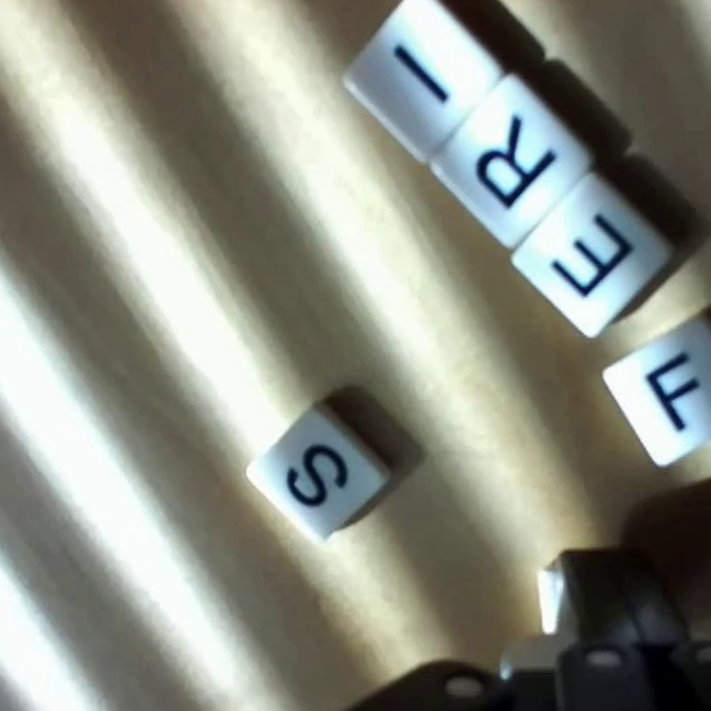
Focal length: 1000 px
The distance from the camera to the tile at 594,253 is 6.1in.
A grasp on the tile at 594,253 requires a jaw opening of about 0.7in.
